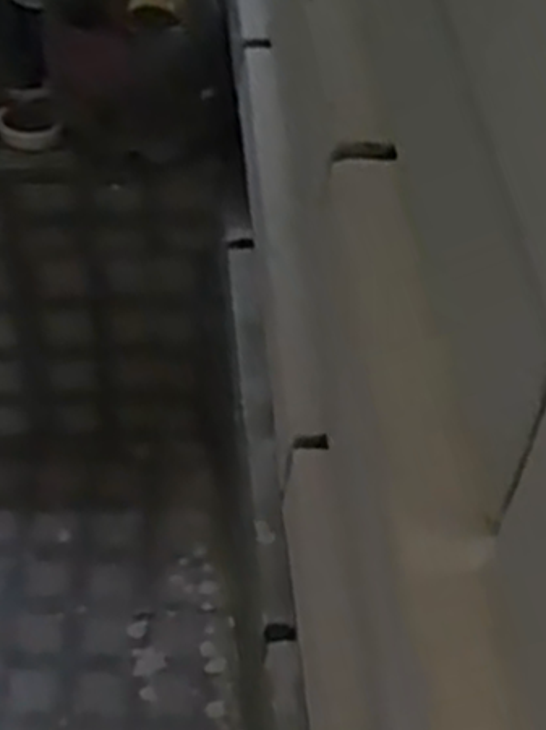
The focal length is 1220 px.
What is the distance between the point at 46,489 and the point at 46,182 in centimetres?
49.8

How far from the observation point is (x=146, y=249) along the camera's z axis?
1699 millimetres

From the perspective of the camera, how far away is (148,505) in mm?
1908

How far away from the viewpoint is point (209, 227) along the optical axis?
1647 millimetres

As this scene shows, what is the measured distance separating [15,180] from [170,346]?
0.347 metres

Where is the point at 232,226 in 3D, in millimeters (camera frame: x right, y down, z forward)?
(-53, -177, 1639)

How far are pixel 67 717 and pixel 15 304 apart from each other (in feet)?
1.935

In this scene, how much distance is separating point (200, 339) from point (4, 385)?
307 mm

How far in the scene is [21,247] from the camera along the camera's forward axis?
66.50 inches

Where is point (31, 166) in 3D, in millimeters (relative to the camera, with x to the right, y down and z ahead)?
(-316, -254, 1653)

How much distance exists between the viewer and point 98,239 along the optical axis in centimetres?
169.7

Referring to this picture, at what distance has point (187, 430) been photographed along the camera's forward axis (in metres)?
2.035

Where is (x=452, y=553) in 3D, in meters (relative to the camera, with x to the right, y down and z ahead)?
(0.089, 0.094, 0.598)

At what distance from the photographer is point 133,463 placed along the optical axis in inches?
76.85

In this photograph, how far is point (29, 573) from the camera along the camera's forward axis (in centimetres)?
182.9

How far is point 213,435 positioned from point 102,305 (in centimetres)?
33.8

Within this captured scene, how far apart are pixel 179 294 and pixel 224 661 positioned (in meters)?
0.533

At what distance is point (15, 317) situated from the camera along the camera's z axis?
5.794ft
